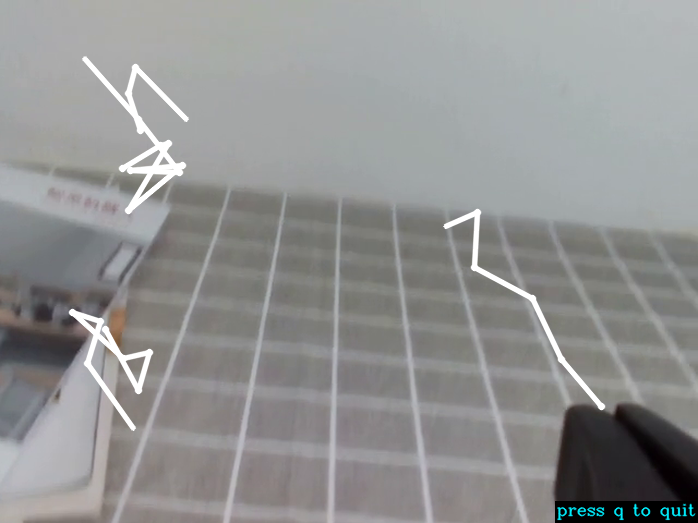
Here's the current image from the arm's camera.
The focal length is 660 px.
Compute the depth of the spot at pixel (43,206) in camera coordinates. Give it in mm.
476
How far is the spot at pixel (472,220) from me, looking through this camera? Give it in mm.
605
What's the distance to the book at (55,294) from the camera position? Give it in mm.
407
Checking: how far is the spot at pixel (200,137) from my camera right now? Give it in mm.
559
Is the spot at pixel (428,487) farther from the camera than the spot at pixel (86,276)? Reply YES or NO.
NO.
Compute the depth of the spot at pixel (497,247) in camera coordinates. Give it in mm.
571
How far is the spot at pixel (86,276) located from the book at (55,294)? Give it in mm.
28
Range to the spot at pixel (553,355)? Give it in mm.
458
